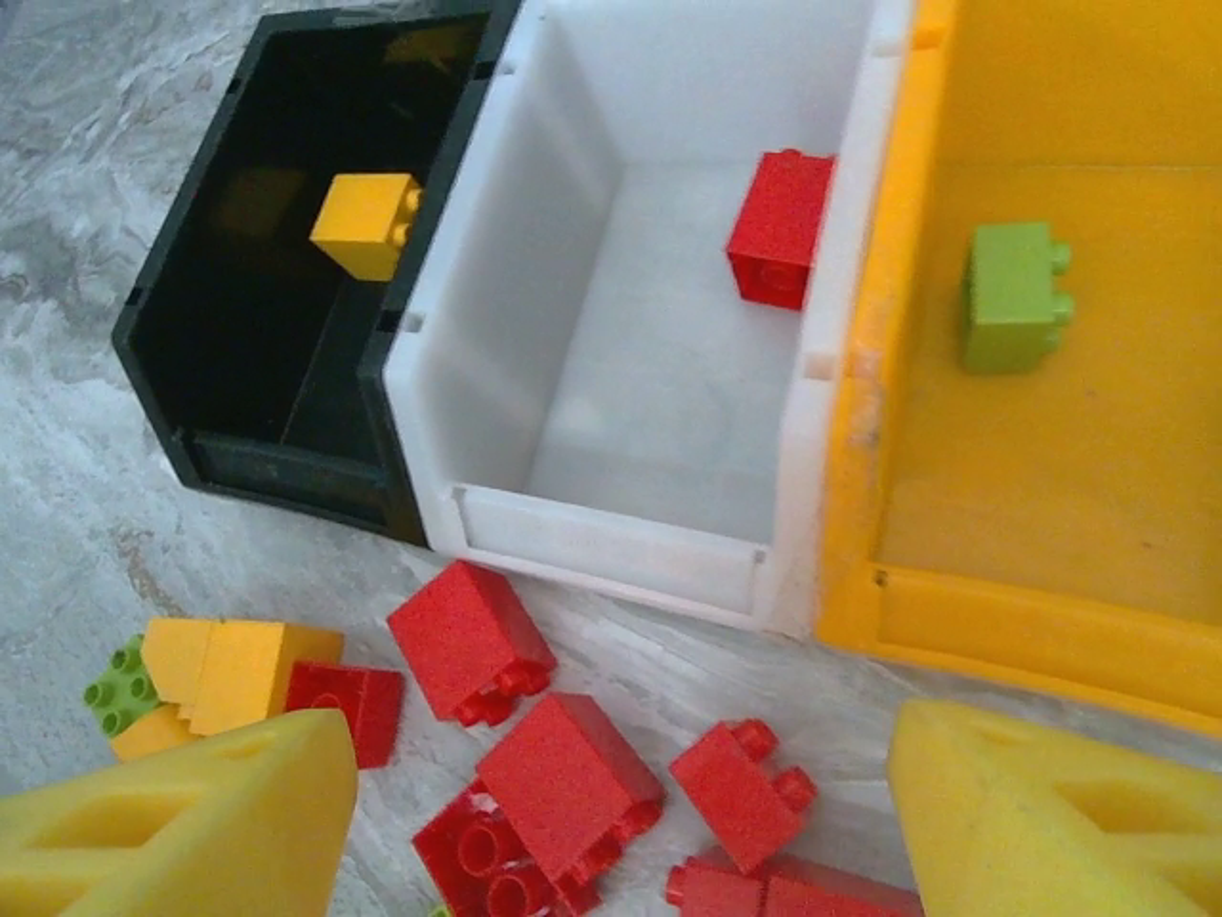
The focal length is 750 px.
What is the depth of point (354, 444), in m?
0.301
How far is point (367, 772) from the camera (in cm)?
25.6
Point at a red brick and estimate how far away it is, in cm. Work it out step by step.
Pixel: (779, 226)
Edge pixels: (758, 302), (792, 149)
Size in pixels = sqrt((792 - 758)**2 + (302 - 149)**2) = 157 px
Physical size ~ 4.9 cm
Distance from the camera = focal length * physical size / size in pixels = 750 * 4.9 / 157 = 23.4 cm
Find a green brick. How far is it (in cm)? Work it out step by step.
Pixel: (1012, 293)
Edge pixels: (1018, 222), (1018, 371)
Size in pixels = 371 - 222 = 149 px
Physical size ~ 4.2 cm
Distance from the camera = focal length * physical size / size in pixels = 750 * 4.2 / 149 = 21.1 cm
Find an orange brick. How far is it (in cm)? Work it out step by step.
Pixel: (367, 218)
Edge pixels: (346, 272), (382, 173)
Size in pixels = sqrt((382 - 346)**2 + (272 - 173)**2) = 105 px
Physical size ~ 4.5 cm
Distance from the camera = focal length * physical size / size in pixels = 750 * 4.5 / 105 = 32.1 cm
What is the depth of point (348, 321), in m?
0.324
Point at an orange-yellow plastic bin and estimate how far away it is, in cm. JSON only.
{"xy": [1070, 497], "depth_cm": 20.7}
